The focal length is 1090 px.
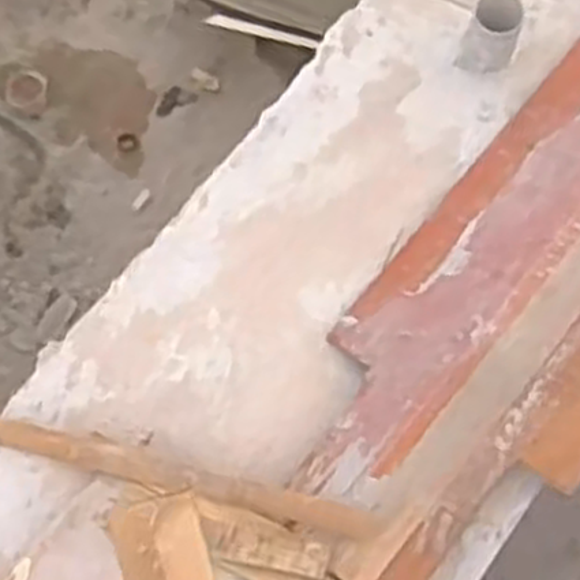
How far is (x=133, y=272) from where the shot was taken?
1513 mm

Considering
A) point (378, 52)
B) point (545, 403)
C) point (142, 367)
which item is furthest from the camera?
point (378, 52)

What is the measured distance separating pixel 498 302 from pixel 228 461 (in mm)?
406

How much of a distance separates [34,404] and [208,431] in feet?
0.77

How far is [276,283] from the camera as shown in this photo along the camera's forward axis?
4.938ft

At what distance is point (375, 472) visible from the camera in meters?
1.34

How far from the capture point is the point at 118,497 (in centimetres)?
137.2

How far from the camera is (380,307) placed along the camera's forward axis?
146.8 centimetres

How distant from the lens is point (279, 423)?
1.41m

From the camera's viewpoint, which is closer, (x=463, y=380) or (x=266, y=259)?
(x=463, y=380)

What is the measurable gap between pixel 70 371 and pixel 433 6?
0.77 m

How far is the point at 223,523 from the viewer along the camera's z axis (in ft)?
4.31

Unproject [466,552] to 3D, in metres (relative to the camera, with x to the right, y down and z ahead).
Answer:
(0.212, 0.316, 1.300)

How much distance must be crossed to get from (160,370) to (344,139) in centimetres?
42.9

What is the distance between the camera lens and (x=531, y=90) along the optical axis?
1.58m

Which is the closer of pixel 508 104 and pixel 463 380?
pixel 463 380

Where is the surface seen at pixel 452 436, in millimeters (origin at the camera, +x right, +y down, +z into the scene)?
(200, 180, 1333)

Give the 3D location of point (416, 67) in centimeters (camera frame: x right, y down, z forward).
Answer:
(18.8, -32.8, 161.0)

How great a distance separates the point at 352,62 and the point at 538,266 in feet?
1.41

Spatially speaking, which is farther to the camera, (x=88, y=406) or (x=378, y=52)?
(x=378, y=52)

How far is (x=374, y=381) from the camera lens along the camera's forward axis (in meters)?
1.42

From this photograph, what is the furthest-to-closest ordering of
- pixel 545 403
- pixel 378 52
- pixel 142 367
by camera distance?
pixel 378 52 → pixel 142 367 → pixel 545 403

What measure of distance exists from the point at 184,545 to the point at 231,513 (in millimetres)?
1008
